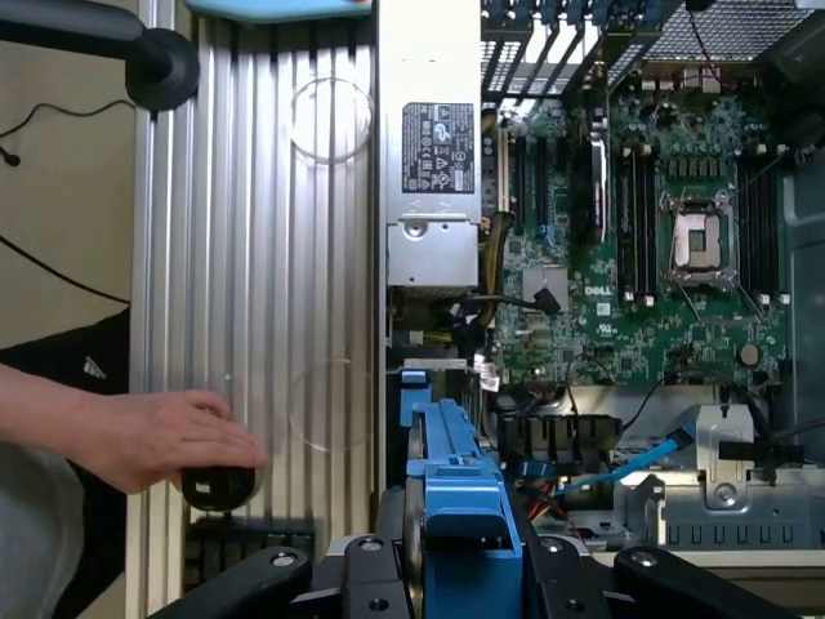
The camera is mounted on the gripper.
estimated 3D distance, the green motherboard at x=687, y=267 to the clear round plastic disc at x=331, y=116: 15.5 inches
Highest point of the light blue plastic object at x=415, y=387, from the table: 6.5 inches
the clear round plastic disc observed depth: 20.7 inches
